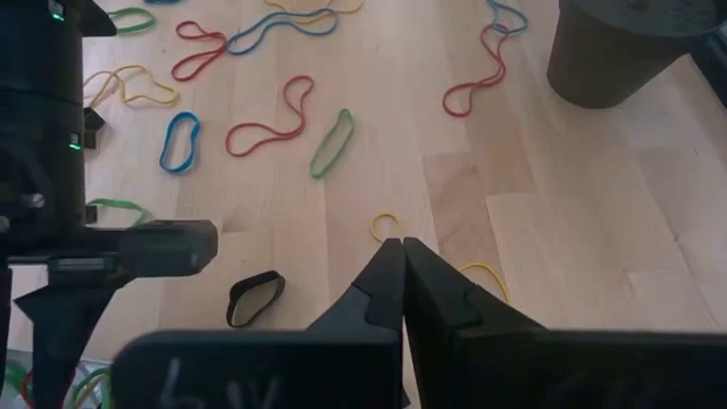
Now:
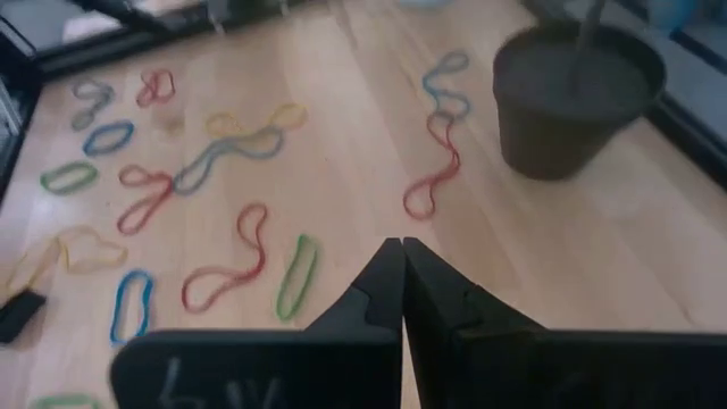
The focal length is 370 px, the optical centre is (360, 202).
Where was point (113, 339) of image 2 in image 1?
[161, 165]
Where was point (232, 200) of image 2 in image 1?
[281, 69]
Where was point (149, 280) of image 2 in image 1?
[197, 123]
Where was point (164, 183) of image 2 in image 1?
[218, 42]
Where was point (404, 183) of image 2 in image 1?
[447, 83]
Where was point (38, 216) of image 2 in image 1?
[98, 50]
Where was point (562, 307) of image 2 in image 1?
[566, 213]
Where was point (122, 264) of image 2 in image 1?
[174, 105]
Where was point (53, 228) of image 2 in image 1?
[112, 64]
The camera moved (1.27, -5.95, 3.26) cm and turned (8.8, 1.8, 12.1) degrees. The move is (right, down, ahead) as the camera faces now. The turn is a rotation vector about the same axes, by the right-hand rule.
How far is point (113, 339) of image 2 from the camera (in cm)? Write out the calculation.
Same point in image 1: (161, 165)
Lens distortion: small
With the camera's turn undone = (161, 165) rotated by (-8.8, -1.8, -12.1) degrees = (147, 266)
Disparity in y = 266 - 339 = -73 px
Pixels from centre = 266 - 202 = 64 px
Depth = (focal length * move down - pixels from centre * move ahead) / disparity = (370 * (-5.95) - 64 * 3.26) / (-73) = (-2201.5 - 208.64) / (-73) = -2410.14 / (-73) = 33.0 cm
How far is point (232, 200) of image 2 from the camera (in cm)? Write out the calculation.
Same point in image 1: (281, 69)
Lens distortion: small
With the camera's turn undone = (281, 69) rotated by (-8.8, -1.8, -12.1) degrees = (253, 149)
Disparity in y = 149 - 200 = -51 px
Pixels from centre = 149 - 202 = -53 px
Depth = (focal length * move down - pixels from centre * move ahead) / disparity = (370 * (-5.95) - (-53) * 3.26) / (-51) = (-2201.5 - (-172.78)) / (-51) = -2028.72 / (-51) = 39.8 cm
